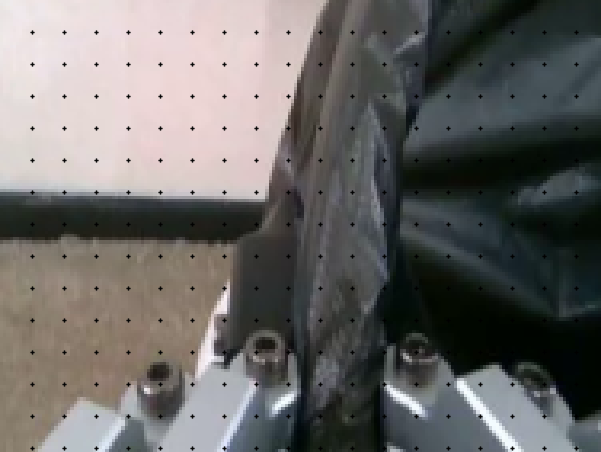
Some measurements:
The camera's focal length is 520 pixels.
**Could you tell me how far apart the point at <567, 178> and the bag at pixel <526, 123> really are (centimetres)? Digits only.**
2.2

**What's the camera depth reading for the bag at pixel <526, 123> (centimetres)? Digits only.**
15.5

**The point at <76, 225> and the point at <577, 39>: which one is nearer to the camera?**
point at <577, 39>

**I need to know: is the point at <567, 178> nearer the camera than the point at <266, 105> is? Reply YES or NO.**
YES

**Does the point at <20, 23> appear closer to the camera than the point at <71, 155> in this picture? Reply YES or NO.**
YES

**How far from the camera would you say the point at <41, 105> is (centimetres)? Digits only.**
46.6

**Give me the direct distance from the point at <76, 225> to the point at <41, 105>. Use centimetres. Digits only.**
12.2

